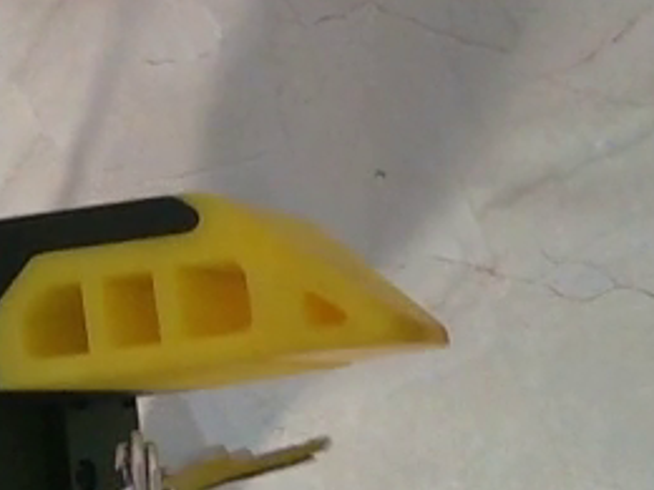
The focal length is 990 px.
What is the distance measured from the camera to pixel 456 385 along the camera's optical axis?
33.2 cm

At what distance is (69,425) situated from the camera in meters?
0.178

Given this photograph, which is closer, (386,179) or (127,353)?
(127,353)

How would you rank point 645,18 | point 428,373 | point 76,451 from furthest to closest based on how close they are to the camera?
1. point 428,373
2. point 645,18
3. point 76,451

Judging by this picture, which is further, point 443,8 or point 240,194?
point 240,194

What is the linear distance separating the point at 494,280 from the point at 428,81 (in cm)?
6.8

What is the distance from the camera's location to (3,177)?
561mm

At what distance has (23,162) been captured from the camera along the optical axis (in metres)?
0.541

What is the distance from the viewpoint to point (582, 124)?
29.5 centimetres

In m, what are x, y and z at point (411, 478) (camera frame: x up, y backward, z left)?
(-0.078, -0.347, -0.027)

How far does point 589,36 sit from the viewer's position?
0.292m

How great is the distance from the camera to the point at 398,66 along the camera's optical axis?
1.121ft

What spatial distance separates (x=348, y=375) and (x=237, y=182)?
3.64 inches

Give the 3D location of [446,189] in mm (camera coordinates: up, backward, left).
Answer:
(18, -330, -37)

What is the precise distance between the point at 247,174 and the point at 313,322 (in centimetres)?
26.8

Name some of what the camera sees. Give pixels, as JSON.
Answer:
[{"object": "key blade", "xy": [275, 461]}]

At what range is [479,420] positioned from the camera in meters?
0.326

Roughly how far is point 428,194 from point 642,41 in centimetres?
8.3
